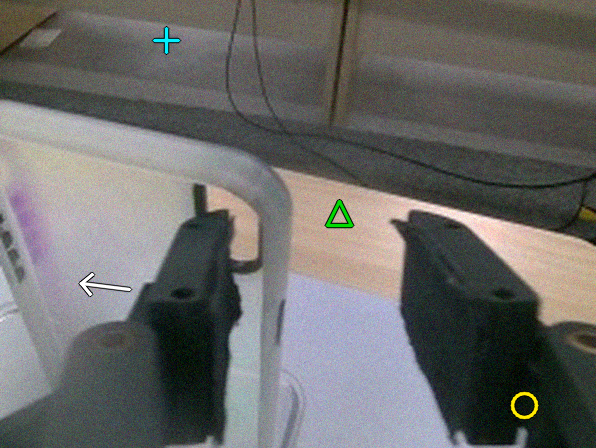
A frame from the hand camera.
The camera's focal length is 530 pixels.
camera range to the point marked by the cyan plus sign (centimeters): 186.8
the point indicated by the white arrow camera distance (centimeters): 12.7
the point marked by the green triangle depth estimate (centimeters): 33.8
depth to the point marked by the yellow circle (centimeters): 7.5
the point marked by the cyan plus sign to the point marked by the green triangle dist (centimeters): 173.6
